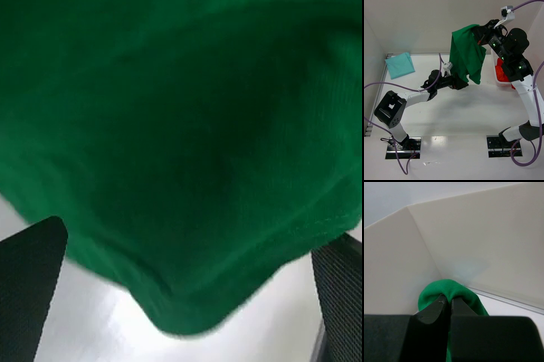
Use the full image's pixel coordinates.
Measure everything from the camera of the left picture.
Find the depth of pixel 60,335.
29.0cm.
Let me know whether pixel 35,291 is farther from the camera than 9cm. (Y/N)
Y.
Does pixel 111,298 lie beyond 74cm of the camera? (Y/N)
N.
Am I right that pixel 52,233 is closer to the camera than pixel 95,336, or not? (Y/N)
Y.
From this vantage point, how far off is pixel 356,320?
10.2cm.
